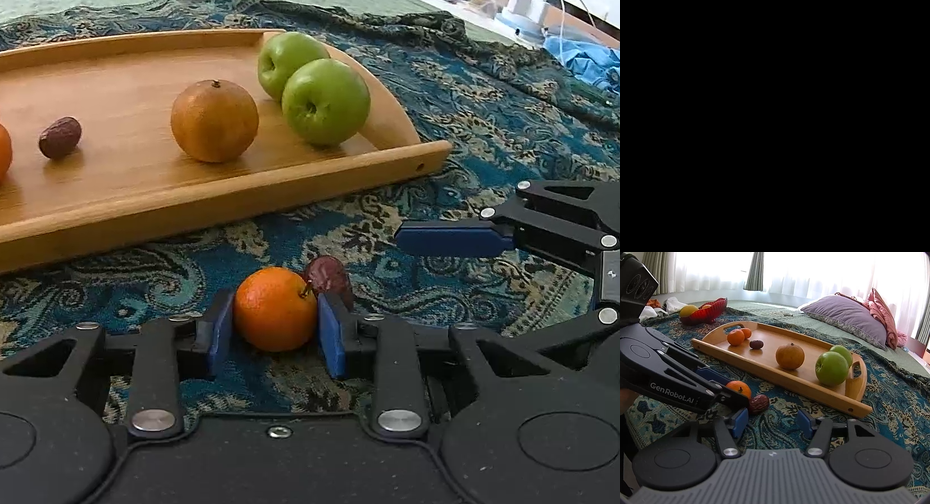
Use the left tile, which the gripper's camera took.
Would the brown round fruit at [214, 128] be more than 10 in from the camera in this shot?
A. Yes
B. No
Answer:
B
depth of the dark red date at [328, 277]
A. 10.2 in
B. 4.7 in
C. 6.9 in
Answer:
C
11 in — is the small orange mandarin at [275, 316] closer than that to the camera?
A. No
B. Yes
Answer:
B
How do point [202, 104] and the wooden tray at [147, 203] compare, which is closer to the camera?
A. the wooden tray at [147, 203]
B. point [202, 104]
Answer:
A
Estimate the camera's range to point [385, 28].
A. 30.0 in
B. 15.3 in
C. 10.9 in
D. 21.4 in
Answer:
D
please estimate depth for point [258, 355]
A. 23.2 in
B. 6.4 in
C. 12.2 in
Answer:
B
